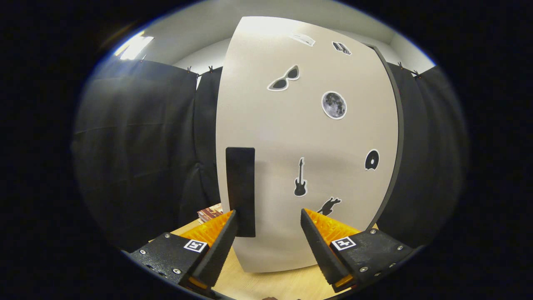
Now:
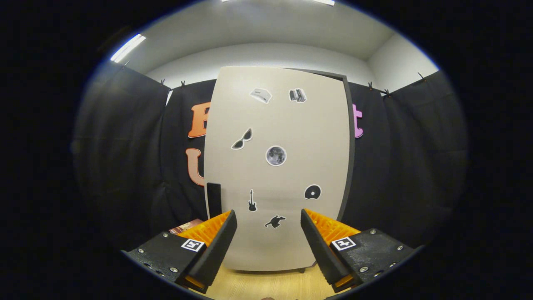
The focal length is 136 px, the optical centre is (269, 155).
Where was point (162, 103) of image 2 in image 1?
[192, 88]
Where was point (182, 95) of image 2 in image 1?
[211, 79]
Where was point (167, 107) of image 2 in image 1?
[197, 91]
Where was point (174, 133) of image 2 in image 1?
[207, 115]
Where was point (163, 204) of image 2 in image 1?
[195, 188]
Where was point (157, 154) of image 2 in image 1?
[189, 137]
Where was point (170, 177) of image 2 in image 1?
[204, 159]
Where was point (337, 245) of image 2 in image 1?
on the gripper
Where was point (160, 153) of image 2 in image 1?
[193, 136]
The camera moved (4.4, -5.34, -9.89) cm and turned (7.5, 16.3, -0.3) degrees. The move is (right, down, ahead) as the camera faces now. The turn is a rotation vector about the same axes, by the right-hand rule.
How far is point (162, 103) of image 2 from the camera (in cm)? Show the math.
In image 1: (192, 88)
Lens distortion: too large to triangulate
Depth by eye ≈ 89.9 cm
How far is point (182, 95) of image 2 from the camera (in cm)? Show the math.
In image 1: (211, 79)
Lens distortion: too large to triangulate
Depth by eye ≈ 92.7 cm
